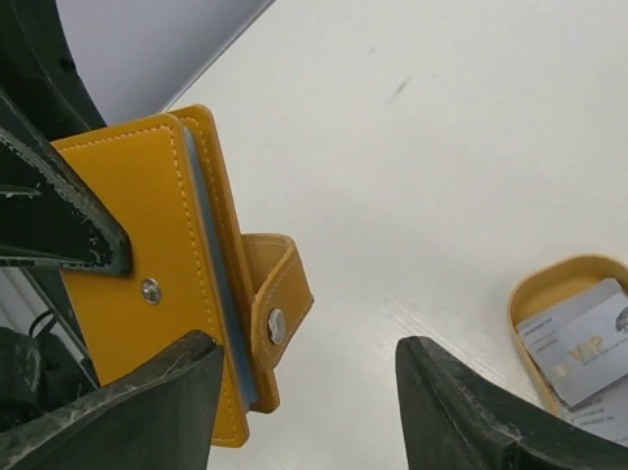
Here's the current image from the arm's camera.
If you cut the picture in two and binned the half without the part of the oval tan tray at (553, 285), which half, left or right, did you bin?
left
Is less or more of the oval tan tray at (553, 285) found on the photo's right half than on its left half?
more
